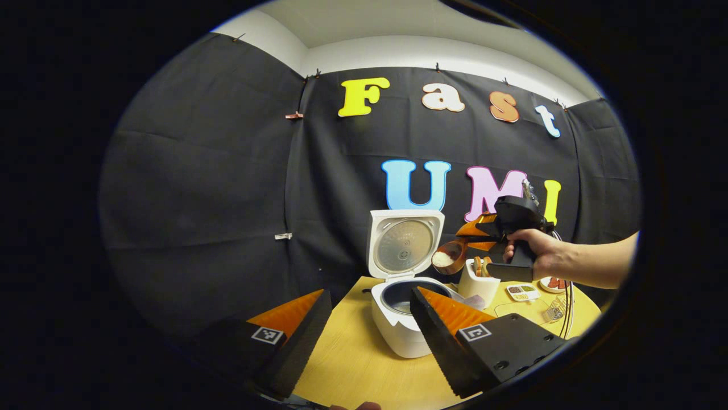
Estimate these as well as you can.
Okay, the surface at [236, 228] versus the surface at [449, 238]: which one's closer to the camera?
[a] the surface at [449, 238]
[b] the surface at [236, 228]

b

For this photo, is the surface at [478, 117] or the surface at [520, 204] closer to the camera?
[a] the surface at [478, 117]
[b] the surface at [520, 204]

b

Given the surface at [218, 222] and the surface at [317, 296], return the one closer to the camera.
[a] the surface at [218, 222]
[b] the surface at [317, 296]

b

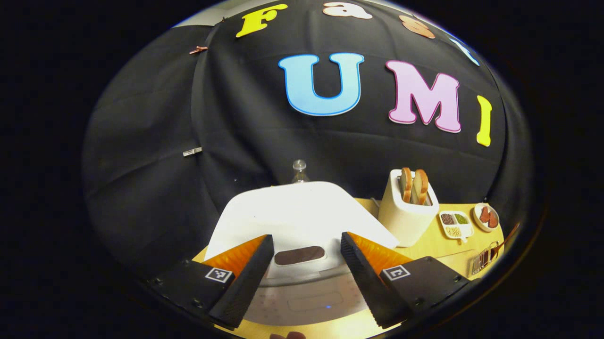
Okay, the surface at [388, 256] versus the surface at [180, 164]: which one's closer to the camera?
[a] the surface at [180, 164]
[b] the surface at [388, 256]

b

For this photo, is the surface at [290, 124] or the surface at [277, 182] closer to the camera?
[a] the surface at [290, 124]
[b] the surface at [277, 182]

a

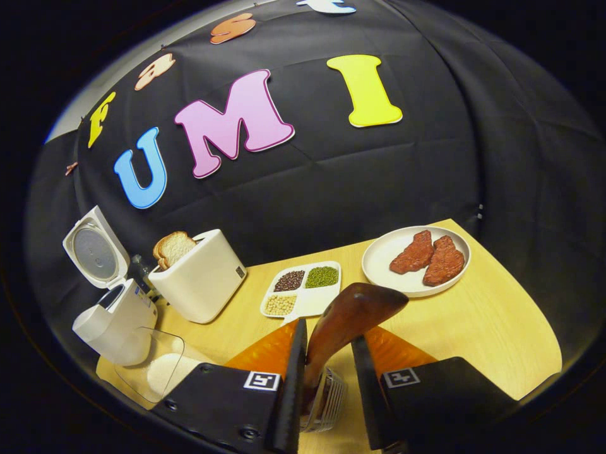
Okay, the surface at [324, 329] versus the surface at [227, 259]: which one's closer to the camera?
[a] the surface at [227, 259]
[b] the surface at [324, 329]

b

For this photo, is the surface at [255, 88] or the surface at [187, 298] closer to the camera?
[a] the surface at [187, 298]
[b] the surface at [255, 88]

a

